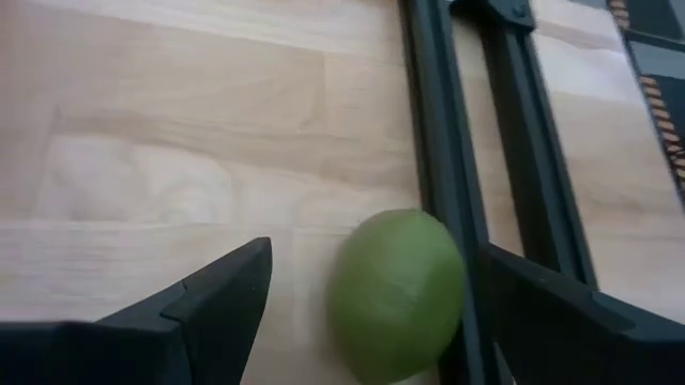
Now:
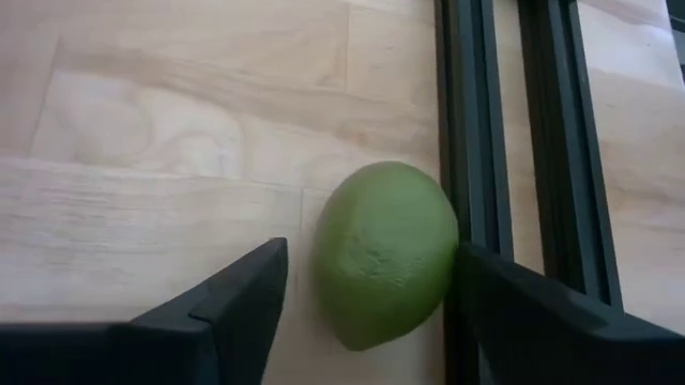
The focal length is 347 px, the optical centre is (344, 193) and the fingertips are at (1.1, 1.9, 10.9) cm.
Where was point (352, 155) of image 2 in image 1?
[337, 192]
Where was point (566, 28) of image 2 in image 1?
[524, 58]
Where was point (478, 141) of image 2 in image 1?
[452, 168]
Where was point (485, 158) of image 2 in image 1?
[460, 183]
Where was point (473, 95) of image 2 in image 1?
[443, 126]
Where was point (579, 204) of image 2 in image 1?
[553, 219]
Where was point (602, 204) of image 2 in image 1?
[575, 217]
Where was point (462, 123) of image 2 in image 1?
[436, 152]
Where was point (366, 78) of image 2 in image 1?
[345, 119]
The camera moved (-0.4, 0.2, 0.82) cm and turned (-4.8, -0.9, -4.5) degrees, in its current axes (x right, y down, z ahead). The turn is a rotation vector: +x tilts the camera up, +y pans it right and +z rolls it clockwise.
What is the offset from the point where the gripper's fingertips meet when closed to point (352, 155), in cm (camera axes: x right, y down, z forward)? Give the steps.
Same point in image 1: (337, 192)
Lens distortion: small
Corrected for the turn = (337, 192) rotated by (4.8, 0.9, 4.5) degrees = (344, 163)
Disparity in x = 344 - 352 = -8 px, too small to triangulate
Estimated depth ≈ 14.6 cm
Right of the camera = (x - centre x) * depth / focal length = (352 - 344) * 14.6 / 347 = 0.3 cm
Down from the camera = (y - centre y) * depth / focal length = (155 - 193) * 14.6 / 347 = -1.6 cm
From the fingertips = (right, down, depth) - fingertips = (0.3, -1.6, 14.6) - (1.1, 1.9, 10.9) = (-0.8, -3.5, 3.7) cm
Would closing now pinch that exact spot? no
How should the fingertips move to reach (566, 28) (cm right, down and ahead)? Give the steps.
Same point in image 1: (524, 58)
Lens distortion: small
Corrected for the turn = (524, 58) rotated by (4.8, 0.9, 4.5) degrees = (549, 38)
Disparity in x = 549 - 566 = -17 px
Pixels from centre = 549 - 344 = 205 px
Depth = (focal length * move right - pixels from centre * move ahead) / disparity = (347 * (-0.4) - 205 * 0.82) / (-17) = (-138.8 - 168.1) / (-17) = -306.9 / (-17) = 18.1 cm
Right of the camera ≈ 11.7 cm
Down from the camera ≈ -8.8 cm
From the fingertips = (right, down, depth) - fingertips = (11.7, -8.8, 18.1) - (1.1, 1.9, 10.9) = (10.6, -10.7, 7.2) cm
Would closing now pinch that exact spot? no
